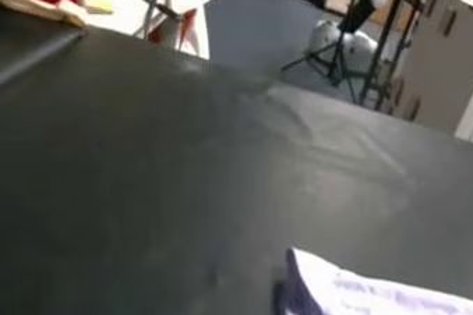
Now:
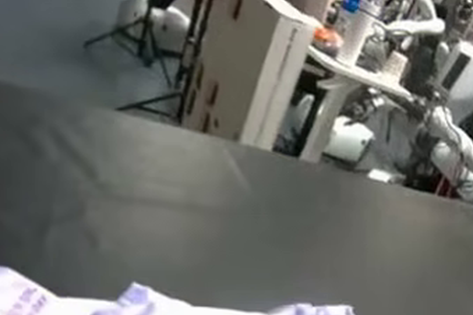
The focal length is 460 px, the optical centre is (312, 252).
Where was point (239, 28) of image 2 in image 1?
[450, 44]
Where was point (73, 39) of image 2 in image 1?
[275, 64]
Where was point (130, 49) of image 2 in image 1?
[321, 71]
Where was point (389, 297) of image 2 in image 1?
out of view
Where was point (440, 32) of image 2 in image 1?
out of view
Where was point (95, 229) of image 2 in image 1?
[421, 220]
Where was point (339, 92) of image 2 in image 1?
out of view
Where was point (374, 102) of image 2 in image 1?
out of view
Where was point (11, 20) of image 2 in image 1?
[229, 50]
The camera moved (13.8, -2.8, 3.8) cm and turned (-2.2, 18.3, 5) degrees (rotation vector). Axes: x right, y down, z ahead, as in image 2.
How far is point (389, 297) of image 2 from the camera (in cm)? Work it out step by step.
In image 1: out of view, so can't triangulate
Depth by eye ≈ 47.8 cm
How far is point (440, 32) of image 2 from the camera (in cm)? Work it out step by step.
In image 1: out of view, so can't triangulate
Depth by eye ≈ 260.6 cm
